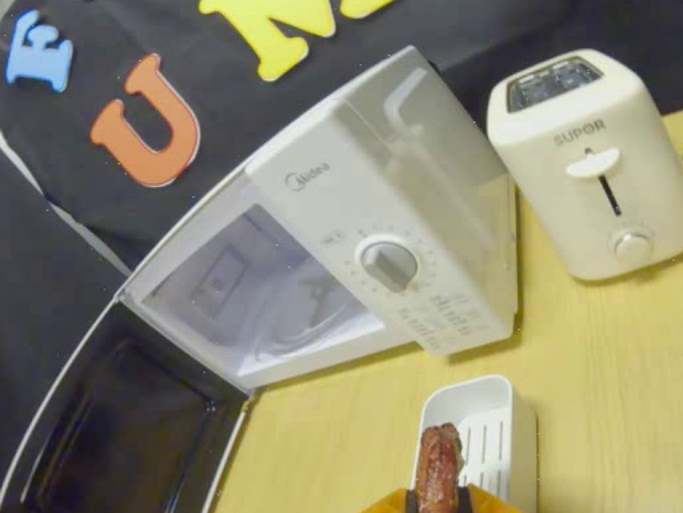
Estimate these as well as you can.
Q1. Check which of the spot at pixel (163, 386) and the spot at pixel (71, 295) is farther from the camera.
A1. spot at pixel (71, 295)

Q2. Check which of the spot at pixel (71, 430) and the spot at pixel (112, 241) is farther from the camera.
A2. spot at pixel (112, 241)

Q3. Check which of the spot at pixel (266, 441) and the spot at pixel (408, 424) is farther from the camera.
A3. spot at pixel (266, 441)

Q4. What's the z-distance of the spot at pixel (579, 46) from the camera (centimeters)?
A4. 50.7

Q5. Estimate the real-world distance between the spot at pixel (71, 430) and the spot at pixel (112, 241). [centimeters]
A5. 85.6

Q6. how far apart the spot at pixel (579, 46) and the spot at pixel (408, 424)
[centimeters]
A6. 63.6

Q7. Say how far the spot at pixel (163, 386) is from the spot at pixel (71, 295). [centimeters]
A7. 71.8

